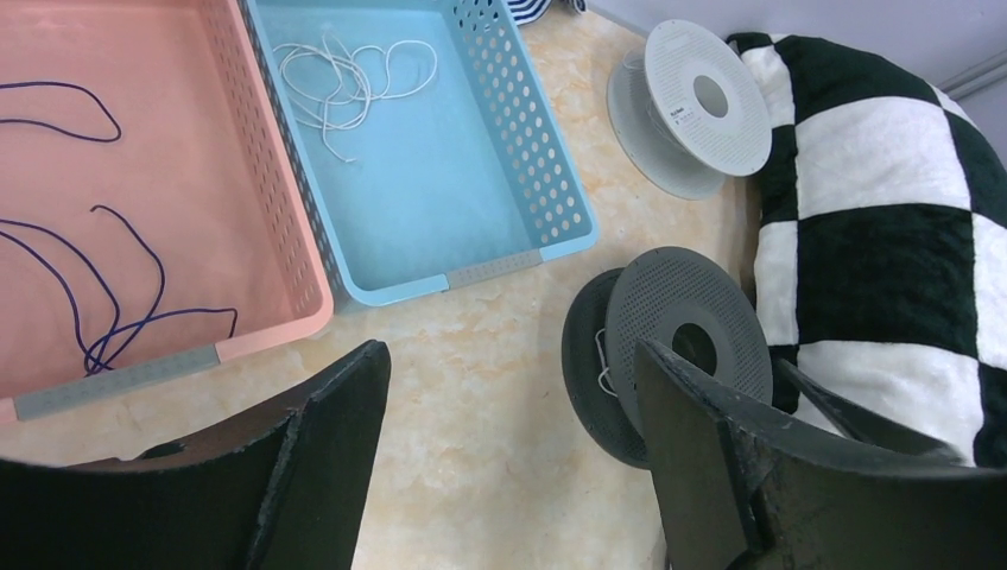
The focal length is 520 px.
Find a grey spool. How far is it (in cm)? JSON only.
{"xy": [679, 175], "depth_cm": 61.4}
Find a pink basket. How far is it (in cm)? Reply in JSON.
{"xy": [194, 175], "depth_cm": 35.7}
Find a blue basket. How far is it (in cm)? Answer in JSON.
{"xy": [456, 207], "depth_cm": 45.5}
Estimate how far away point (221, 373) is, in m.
0.335
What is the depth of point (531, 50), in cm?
55.9
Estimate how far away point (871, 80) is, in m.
0.590
